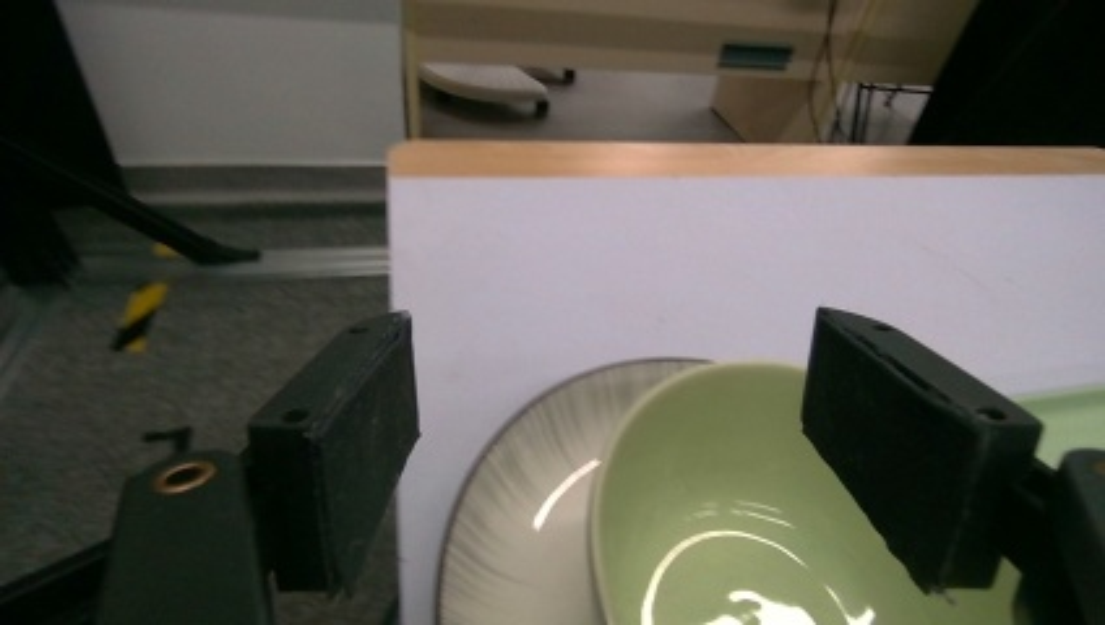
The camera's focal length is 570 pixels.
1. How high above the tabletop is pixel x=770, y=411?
It's 5.5 cm up.
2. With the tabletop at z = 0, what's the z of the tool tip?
The drop is 11.3 cm.
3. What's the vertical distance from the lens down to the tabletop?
It's 19.3 cm up.
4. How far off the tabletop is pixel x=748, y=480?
It's 2.4 cm up.
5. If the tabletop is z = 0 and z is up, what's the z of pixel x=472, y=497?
Its height is 2.8 cm.
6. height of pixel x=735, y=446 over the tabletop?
Its height is 3.9 cm.
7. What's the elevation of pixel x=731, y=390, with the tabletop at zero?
It's 6.3 cm up.
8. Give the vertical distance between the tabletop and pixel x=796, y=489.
Its height is 2.5 cm.
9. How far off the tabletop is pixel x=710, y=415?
Its height is 5.3 cm.
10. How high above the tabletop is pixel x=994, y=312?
Its height is 0.0 cm.
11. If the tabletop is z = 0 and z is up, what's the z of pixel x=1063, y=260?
It's 0.0 cm up.
